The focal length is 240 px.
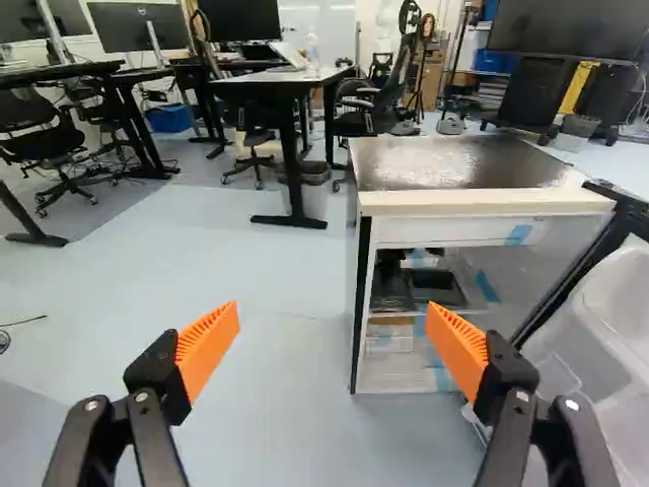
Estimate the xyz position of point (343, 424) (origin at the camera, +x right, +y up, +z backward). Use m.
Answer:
(0.027, -0.587, -0.830)

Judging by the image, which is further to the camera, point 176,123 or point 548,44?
point 176,123

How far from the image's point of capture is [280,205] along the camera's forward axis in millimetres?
1963

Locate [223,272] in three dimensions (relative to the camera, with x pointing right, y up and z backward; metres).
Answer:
(-0.651, -0.107, -1.407)

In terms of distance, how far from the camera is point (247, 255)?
1509 millimetres

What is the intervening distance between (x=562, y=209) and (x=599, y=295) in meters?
0.161

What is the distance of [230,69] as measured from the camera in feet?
5.774

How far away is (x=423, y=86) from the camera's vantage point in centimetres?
434.5

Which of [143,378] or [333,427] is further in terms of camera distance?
[333,427]

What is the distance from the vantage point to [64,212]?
79.88 inches

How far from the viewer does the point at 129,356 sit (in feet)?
3.392

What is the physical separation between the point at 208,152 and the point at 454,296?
3.389 m

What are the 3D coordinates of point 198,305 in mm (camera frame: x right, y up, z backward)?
(-699, -264, -1229)

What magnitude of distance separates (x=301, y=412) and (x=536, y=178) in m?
0.958

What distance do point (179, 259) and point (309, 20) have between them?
14.221ft

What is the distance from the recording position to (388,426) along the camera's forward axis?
82.2 centimetres

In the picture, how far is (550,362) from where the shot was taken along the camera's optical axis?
0.487 meters

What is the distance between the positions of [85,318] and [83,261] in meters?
0.573

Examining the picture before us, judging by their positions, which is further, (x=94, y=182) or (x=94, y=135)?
(x=94, y=135)

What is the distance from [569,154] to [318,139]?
121.58 inches

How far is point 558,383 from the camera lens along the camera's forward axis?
475mm

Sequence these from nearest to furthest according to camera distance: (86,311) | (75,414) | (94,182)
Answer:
(75,414) → (86,311) → (94,182)

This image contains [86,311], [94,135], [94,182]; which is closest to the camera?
[86,311]
